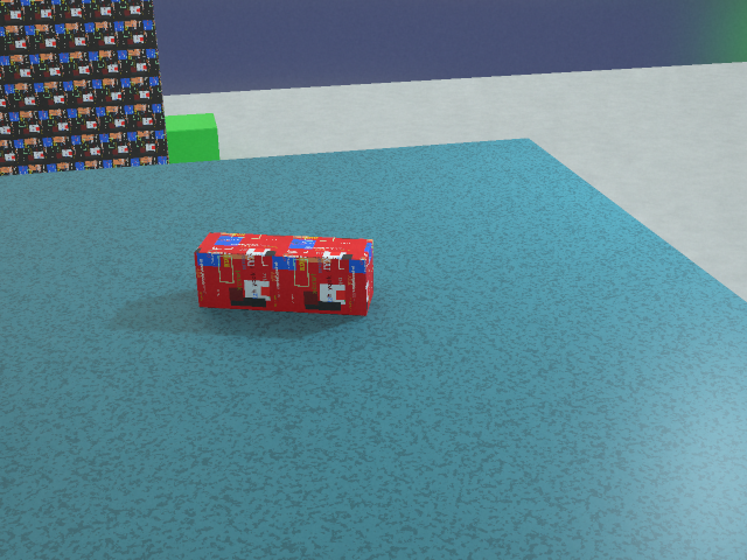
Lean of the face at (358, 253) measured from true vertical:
89 deg
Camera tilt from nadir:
65 deg
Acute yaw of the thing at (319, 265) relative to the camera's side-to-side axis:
7 deg
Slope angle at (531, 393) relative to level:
0 deg
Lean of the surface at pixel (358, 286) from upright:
0 deg
